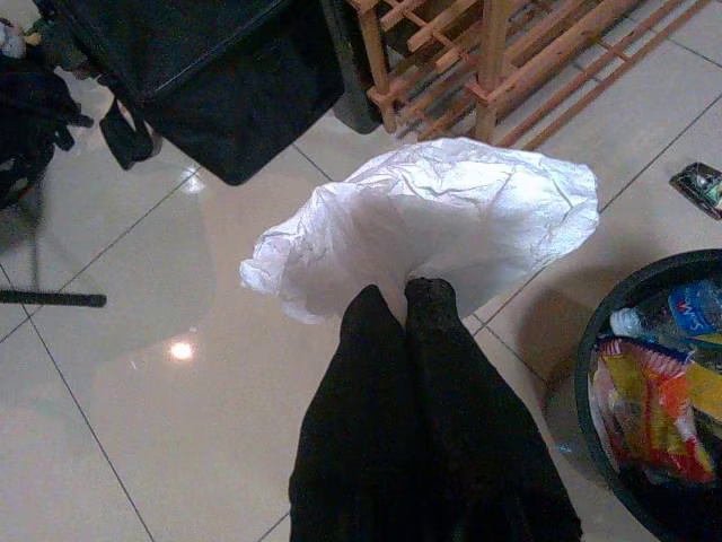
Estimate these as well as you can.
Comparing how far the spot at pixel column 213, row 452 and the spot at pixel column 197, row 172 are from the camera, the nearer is the spot at pixel column 213, row 452.
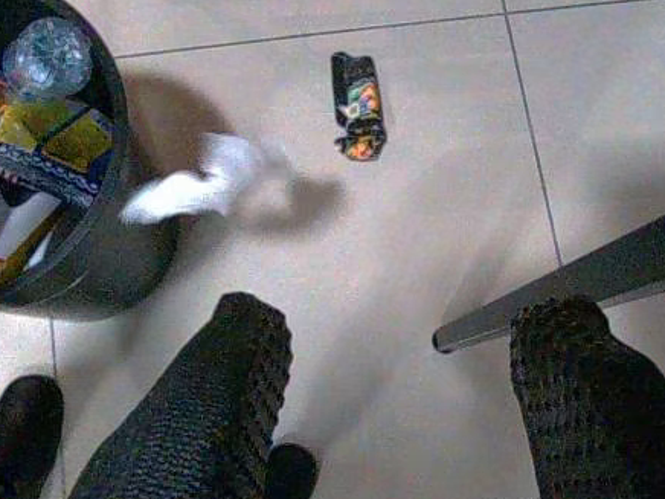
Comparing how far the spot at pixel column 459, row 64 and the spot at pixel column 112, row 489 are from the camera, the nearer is the spot at pixel column 112, row 489.
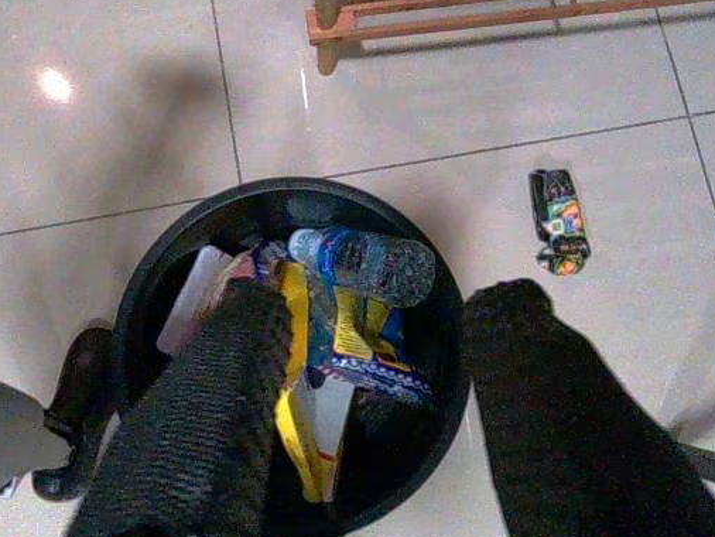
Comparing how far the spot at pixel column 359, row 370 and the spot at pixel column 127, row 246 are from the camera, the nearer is the spot at pixel column 359, row 370.
